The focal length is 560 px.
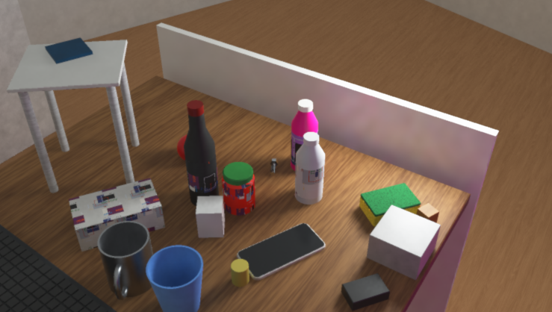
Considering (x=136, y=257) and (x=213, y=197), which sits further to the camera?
(x=213, y=197)

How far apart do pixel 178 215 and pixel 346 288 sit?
0.38 metres

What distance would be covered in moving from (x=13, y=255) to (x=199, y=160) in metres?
0.38

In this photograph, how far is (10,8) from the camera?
230.9cm

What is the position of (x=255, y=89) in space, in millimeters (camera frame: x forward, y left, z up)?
(1438, 51, 171)

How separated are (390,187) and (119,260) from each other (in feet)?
1.81

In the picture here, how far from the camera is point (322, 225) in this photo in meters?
1.11

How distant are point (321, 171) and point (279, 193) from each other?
11.8 centimetres

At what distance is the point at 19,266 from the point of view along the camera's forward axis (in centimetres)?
101.0

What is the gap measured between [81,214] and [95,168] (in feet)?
0.72

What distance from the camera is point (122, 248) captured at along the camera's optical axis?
101.3cm

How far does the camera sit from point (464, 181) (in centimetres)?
122.2

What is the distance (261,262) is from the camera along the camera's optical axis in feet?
3.37

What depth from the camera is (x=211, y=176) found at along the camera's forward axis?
1115 millimetres

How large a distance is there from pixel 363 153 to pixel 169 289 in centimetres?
64.2

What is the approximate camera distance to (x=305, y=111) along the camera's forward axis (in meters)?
1.16

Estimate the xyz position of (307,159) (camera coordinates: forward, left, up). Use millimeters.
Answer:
(1095, -61, -7)

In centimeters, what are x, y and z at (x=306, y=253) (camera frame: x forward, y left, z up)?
(104.5, -5.7, -18.1)

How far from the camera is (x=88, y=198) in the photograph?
1090mm
